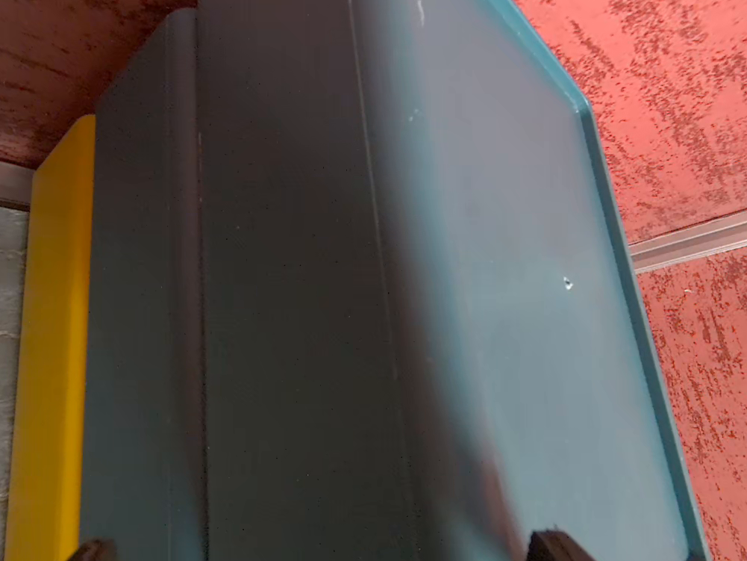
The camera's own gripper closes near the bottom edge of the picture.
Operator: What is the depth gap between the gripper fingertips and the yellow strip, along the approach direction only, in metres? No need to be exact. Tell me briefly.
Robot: I'd say 0.07 m.
